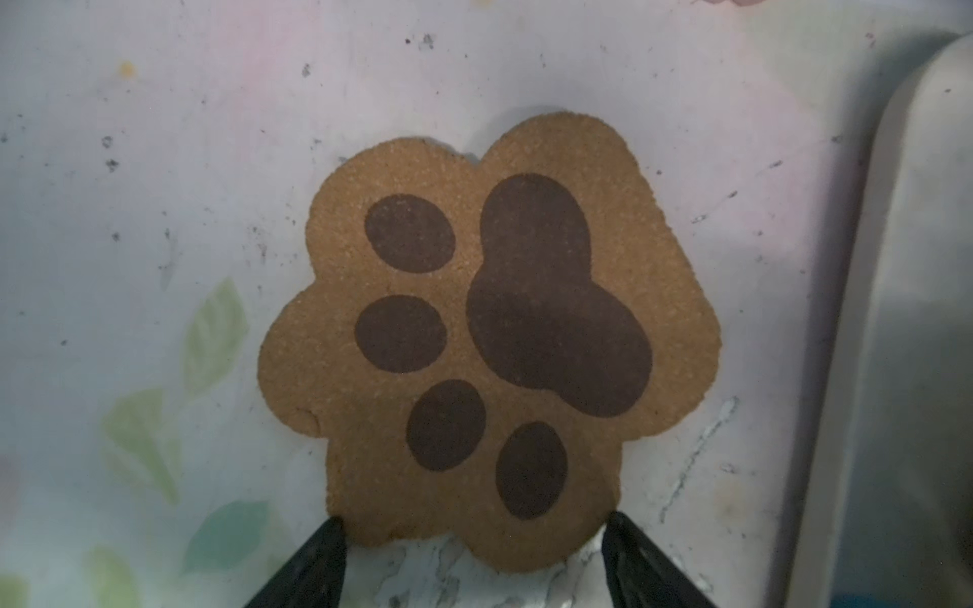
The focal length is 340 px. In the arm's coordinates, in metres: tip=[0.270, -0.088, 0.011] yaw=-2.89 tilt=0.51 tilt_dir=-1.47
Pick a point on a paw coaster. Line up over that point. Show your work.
Paw coaster: at (489, 337)
Where the gripper would land: (472, 526)
Error right in the image ≈ 0.004 m
Error up in the image ≈ 0.048 m
Image right, in the arm's axes = (cos(yaw), sin(yaw)) = (cos(-2.89), sin(-2.89)) = (-0.969, -0.249)
Image up, in the arm's axes = (-sin(yaw), cos(yaw)) = (0.249, -0.969)
Move = error right * image right + error up * image up = 0.004 * (-0.969, -0.249) + 0.048 * (0.249, -0.969) = (0.008, -0.048) m
Target = tip + move = (0.270, -0.088) + (0.008, -0.048) = (0.278, -0.136) m
Distance to move = sqrt(0.008^2 + (-0.048)^2) = 0.049 m
Already lined up (within 0.02 m)? 0.049 >= 0.02, so no
